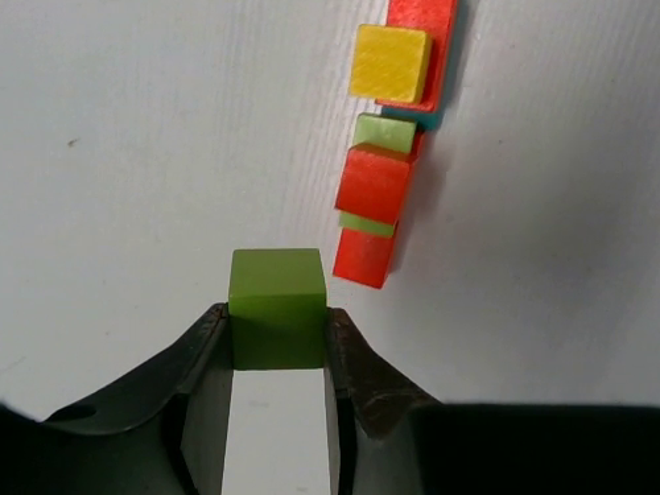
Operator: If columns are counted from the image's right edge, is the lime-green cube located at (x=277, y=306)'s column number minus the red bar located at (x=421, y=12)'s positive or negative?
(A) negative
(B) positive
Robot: B
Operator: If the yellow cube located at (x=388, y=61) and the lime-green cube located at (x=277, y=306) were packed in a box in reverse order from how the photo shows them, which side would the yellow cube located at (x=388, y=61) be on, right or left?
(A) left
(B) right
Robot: A
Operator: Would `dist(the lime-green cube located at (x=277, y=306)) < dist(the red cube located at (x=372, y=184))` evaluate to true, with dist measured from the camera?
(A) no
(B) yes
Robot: B
